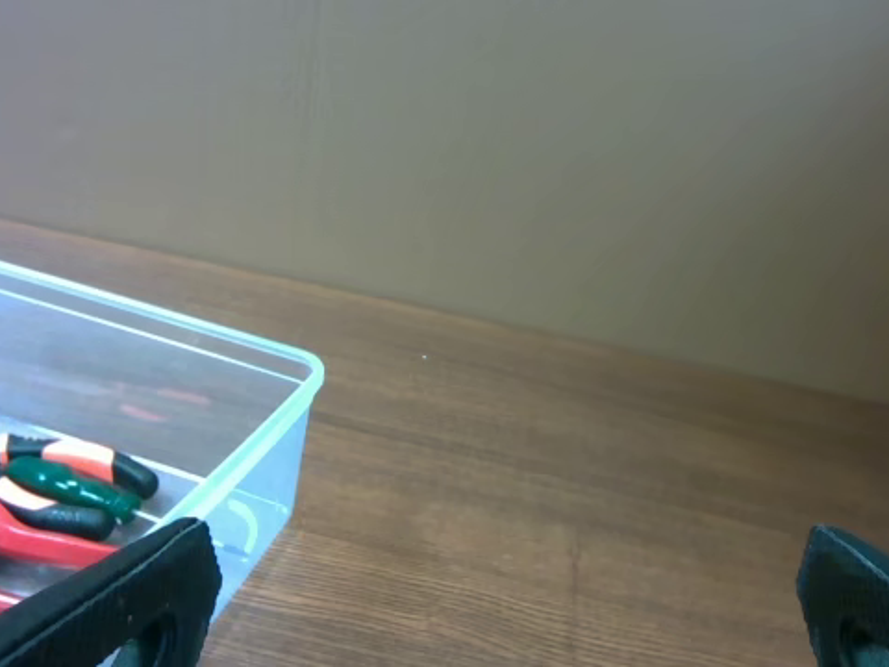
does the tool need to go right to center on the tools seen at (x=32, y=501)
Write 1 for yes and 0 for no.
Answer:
0
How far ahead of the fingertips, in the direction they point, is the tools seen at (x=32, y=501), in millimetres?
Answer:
154 millimetres
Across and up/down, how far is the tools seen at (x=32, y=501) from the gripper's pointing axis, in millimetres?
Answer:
230 millimetres to the left and 122 millimetres down
